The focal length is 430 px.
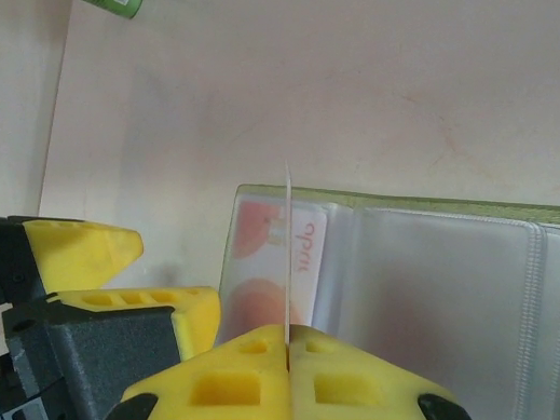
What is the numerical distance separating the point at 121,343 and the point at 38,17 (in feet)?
2.210

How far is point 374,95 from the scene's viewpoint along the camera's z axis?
170 mm

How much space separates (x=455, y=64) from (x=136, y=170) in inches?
10.59

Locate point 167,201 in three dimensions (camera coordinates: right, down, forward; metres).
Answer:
(-0.078, -0.006, 0.294)

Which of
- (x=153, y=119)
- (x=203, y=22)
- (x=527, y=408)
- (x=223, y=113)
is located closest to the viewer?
(x=527, y=408)

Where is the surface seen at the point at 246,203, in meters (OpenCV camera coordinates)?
(-0.016, -0.003, 0.201)

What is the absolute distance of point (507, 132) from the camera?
129 mm

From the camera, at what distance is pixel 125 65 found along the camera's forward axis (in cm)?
39.9

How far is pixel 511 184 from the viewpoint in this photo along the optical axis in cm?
12.6

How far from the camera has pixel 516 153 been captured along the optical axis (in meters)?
0.126

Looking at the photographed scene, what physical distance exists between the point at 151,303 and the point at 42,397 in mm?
41

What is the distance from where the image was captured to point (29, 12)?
61.9cm

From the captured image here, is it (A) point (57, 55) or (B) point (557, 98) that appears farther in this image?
(A) point (57, 55)

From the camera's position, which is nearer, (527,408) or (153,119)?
(527,408)

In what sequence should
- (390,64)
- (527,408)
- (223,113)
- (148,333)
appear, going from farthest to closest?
(223,113), (390,64), (148,333), (527,408)

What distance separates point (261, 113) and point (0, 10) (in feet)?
1.928

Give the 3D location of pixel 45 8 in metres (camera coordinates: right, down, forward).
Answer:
(-0.357, -0.308, 0.632)

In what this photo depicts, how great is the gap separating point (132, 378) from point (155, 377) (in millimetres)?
74

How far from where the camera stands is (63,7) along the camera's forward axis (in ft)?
2.124

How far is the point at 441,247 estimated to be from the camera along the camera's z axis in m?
0.140

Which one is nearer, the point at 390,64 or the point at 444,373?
the point at 444,373

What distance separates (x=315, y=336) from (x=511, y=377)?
7.1cm

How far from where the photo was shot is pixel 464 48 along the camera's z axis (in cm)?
14.3
